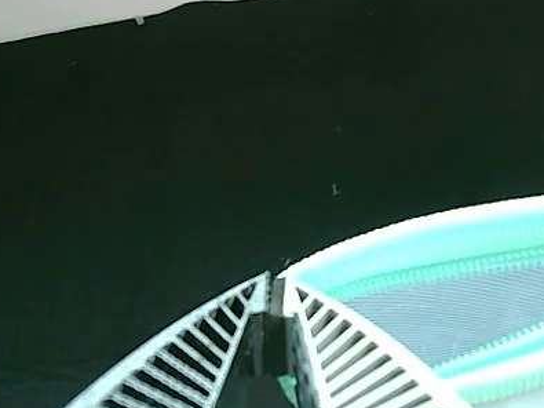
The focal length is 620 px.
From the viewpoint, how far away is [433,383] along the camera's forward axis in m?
0.096

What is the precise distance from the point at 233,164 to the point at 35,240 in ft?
0.409

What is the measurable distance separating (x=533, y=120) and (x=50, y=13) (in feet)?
1.212

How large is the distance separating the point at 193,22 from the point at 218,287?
0.650ft

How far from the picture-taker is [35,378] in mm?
346

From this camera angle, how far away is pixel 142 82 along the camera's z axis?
42.8 cm

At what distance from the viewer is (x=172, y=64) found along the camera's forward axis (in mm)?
432

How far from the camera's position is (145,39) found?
1.457ft

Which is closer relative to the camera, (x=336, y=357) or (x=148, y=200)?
(x=336, y=357)

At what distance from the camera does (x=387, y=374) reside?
0.100m

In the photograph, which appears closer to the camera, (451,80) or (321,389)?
(321,389)

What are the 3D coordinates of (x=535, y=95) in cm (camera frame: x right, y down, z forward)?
(16.7, -6.9, 38.7)

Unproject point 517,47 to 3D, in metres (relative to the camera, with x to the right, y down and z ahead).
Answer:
(0.162, -0.104, 0.405)

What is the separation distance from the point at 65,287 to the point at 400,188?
20.2 centimetres

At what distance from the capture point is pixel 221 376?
0.106 meters

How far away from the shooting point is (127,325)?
1.158ft
